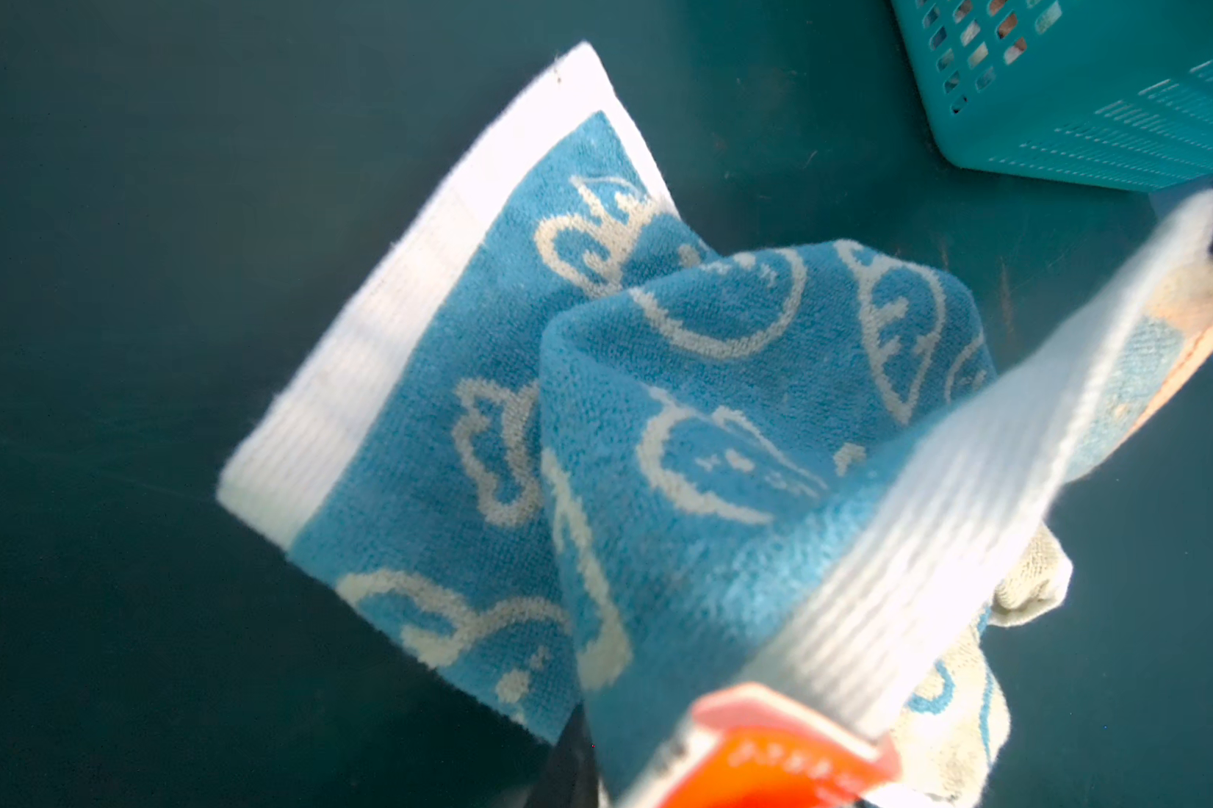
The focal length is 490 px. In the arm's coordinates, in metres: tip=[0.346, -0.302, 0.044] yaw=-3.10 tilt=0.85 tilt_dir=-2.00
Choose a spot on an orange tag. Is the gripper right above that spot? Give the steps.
Orange tag: pixel (761, 765)
Spot straight below the gripper: (654, 703)
Gap right in the image ≈ -0.004 m
Gap up in the image ≈ 0.001 m
Image right, in the arm's axes = (cos(yaw), sin(yaw)) = (cos(-3.10), sin(-3.10)) = (-0.999, -0.042)
Image up, in the arm's axes = (-sin(yaw), cos(yaw)) = (0.042, -0.999)
Move = gap right × image right + gap up × image up = -0.004 × (-0.999, -0.042) + 0.001 × (0.042, -0.999) = (0.004, -0.001) m
New position = tip + move = (0.346, -0.302) + (0.004, -0.001) = (0.350, -0.303) m
Distance to move = √(0.004² + (-0.001)²) = 0.004 m
Lined up (within 0.02 m)? 0.004 < 0.02, so yes
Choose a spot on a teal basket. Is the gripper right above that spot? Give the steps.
Teal basket: pixel (1133, 70)
Spot straight below the gripper: (654, 703)
Gap right in the image ≈ 0.161 m
Gap up in the image ≈ 0.177 m
Image right, in the arm's axes = (cos(yaw), sin(yaw)) = (cos(-3.10), sin(-3.10)) = (-0.999, -0.042)
Image up, in the arm's axes = (-sin(yaw), cos(yaw)) = (0.042, -0.999)
Move = gap right × image right + gap up × image up = 0.161 × (-0.999, -0.042) + 0.177 × (0.042, -0.999) = (-0.153, -0.184) m
New position = tip + move = (0.346, -0.302) + (-0.153, -0.184) = (0.193, -0.486) m
Distance to move = √((-0.153)² + (-0.184)²) = 0.239 m
Lined up (within 0.02 m)? 0.239 ≥ 0.02, so no
